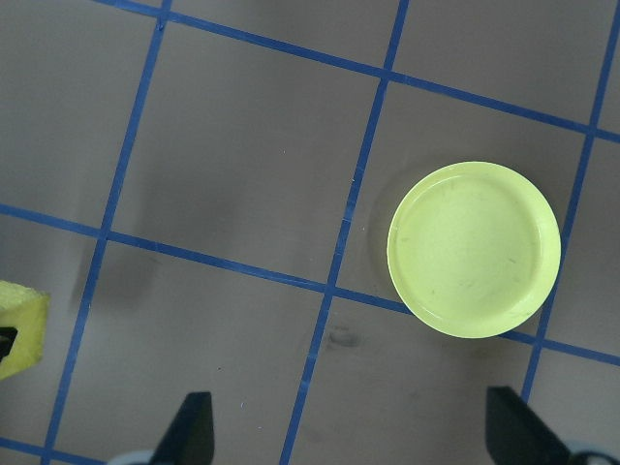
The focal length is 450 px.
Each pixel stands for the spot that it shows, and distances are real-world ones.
Q: Compute the norm of the vector from point 207,285 to point 504,92.
A: 37.8 centimeters
Q: Give a pixel on the yellow plate, and its distance along the optical axis in centimeters. (Use "none" if it's out of view.)
A: 475,248, 48.0 centimeters
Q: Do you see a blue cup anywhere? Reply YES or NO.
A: NO
Q: Work out how far point 558,250 is from point 10,426.
A: 60.4 centimeters
